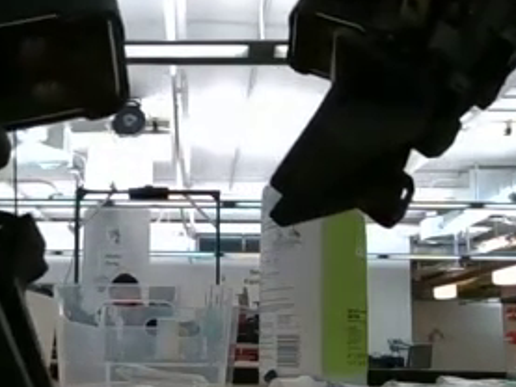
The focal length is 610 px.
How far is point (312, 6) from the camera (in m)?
0.326
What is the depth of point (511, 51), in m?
0.303
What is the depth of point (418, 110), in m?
0.273
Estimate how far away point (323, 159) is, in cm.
28.6
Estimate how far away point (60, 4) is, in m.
0.153
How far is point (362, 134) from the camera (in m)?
0.282
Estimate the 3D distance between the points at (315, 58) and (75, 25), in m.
0.236
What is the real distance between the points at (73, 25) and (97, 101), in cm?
3.5
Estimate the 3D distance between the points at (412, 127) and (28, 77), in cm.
18.7
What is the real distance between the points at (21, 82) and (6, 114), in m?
0.016
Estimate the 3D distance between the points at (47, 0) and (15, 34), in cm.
1.2
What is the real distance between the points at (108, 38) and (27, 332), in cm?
8.7
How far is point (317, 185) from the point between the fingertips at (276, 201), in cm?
3.4
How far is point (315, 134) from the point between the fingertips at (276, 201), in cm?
3.8
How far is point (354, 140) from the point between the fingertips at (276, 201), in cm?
4.8
